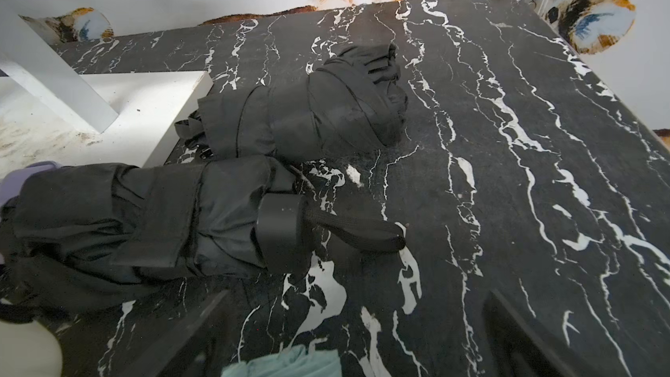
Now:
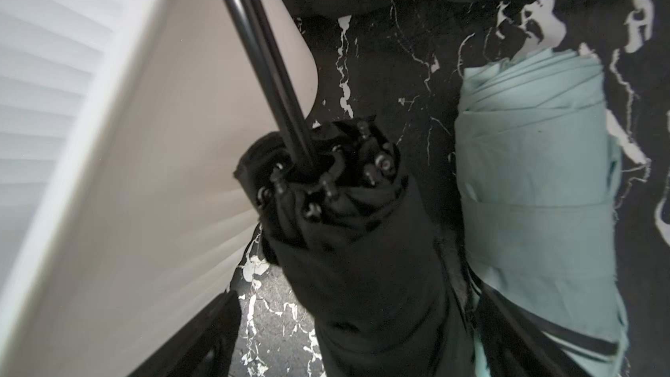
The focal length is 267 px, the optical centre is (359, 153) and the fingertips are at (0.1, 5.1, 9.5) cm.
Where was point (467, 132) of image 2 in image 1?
out of view
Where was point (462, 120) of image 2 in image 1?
out of view
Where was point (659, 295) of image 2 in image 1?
out of view
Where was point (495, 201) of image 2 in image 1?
out of view
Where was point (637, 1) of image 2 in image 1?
[404, 259]
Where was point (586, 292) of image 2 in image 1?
out of view
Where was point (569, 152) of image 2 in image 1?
out of view
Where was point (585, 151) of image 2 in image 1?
out of view
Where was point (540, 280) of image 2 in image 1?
out of view
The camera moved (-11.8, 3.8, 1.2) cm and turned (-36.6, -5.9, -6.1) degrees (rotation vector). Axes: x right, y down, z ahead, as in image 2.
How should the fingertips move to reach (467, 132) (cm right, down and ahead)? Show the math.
In image 1: out of view, so can't triangulate
Depth ≈ 13.2 cm
Right of the camera ≈ 5.4 cm
Down from the camera ≈ -0.9 cm
Offset = (right, down, depth) - fingertips = (5.4, -0.9, 13.2) - (0.1, 5.1, 9.5) = (5.3, -6.0, 3.7) cm
Between the fingers? no
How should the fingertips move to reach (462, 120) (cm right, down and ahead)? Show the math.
In image 1: out of view, so can't triangulate
Depth ≈ 13.4 cm
Right of the camera ≈ 5.2 cm
Down from the camera ≈ -1.5 cm
Offset = (right, down, depth) - fingertips = (5.2, -1.5, 13.4) - (0.1, 5.1, 9.5) = (5.1, -6.6, 3.9) cm
Between the fingers? no
